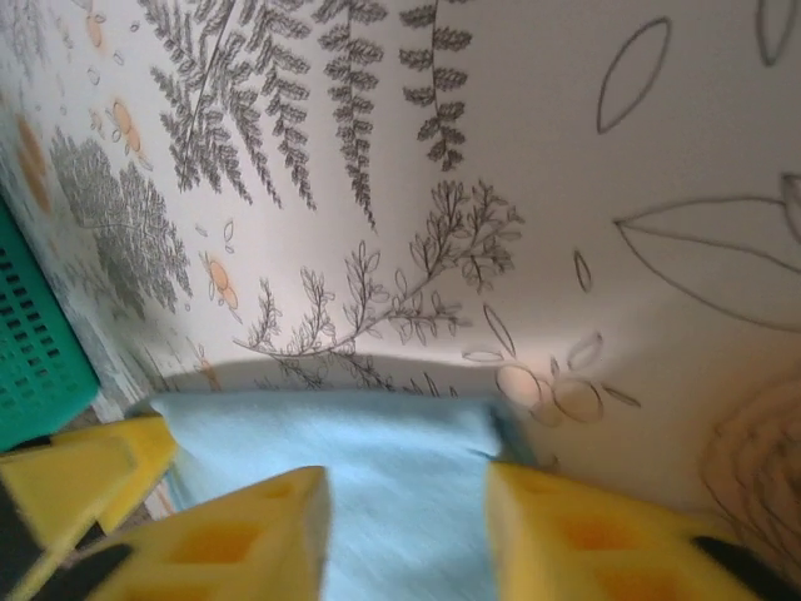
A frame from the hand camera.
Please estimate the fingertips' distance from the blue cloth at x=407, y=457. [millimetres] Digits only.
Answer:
18
